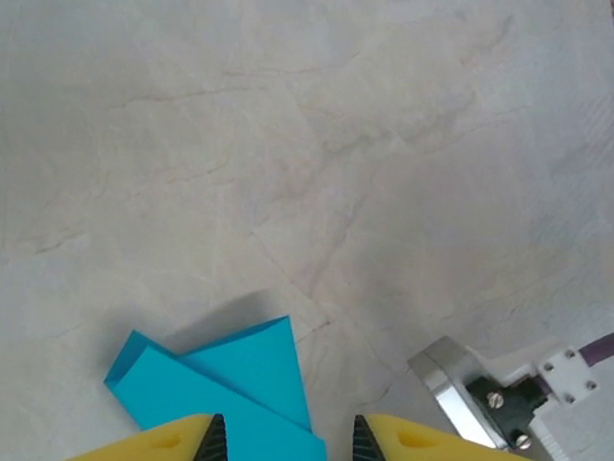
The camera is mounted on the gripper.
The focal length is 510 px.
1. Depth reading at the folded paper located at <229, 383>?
About 18.8 centimetres.
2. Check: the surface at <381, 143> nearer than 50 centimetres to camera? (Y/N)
Y.
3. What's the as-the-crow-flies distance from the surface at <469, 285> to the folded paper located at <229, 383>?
About 18.6 centimetres.
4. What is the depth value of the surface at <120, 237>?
About 17.5 centimetres.
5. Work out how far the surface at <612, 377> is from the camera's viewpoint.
About 45.8 centimetres.
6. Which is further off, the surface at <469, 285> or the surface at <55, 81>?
The surface at <469, 285>.
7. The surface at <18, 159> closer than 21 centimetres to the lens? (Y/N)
Y.
